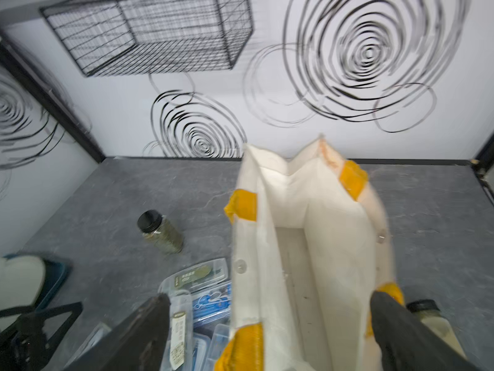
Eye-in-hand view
Query: my fingertips and the black lid at (x=150, y=219): how far apart? (Unit: inches) Return JSON.
Result: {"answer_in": 15.0}
Query: my fingertips and the bag at (x=312, y=259): how far apart? (Unit: inches) Return JSON.
Result: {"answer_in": 12.5}
